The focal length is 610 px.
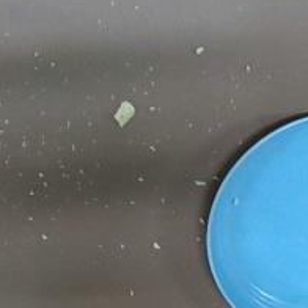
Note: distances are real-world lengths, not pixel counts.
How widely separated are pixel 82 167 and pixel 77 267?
0.293 ft

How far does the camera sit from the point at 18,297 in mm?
520

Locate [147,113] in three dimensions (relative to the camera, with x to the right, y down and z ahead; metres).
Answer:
(-0.006, -0.032, 0.479)

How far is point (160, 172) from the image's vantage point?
1.624 feet

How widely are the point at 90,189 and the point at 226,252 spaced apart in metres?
0.122

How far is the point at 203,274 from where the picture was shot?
0.526 m

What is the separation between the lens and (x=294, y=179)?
1.643 ft

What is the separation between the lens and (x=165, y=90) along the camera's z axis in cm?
47.5

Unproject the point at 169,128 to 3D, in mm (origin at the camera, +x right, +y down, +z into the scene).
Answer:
(11, -21, 484)

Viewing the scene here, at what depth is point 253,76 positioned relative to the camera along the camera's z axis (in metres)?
0.477

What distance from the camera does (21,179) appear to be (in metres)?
0.488

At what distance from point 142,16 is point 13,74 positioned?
108 mm

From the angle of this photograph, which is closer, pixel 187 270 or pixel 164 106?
pixel 164 106

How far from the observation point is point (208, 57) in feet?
1.541

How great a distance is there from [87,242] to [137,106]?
12.3cm

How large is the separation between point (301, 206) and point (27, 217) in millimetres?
222

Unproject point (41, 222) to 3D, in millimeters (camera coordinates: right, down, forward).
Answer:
(-93, 56, 501)

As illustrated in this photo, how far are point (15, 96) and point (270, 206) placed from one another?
0.732ft

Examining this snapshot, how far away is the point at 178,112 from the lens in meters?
0.481
